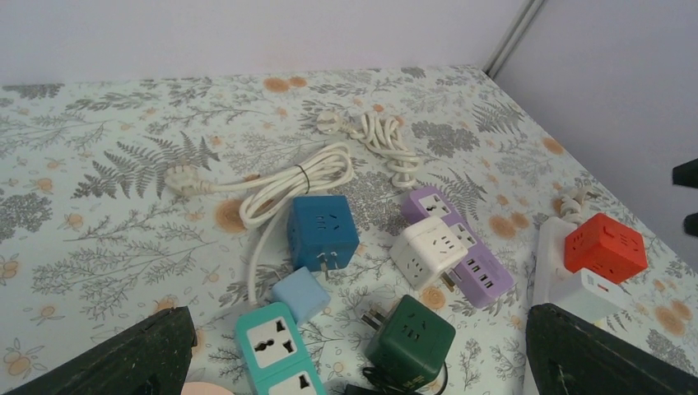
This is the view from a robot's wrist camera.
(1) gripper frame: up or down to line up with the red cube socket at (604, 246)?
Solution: down
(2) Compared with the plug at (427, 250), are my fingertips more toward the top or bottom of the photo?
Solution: bottom
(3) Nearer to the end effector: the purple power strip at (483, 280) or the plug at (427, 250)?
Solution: the plug
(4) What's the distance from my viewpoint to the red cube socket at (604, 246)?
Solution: approximately 41 cm
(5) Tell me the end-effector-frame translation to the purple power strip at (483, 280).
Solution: 15 cm to the right / 19 cm down / 26 cm forward
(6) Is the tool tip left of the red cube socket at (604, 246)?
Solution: yes
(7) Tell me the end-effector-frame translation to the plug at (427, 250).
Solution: 8 cm to the right / 14 cm down / 24 cm forward
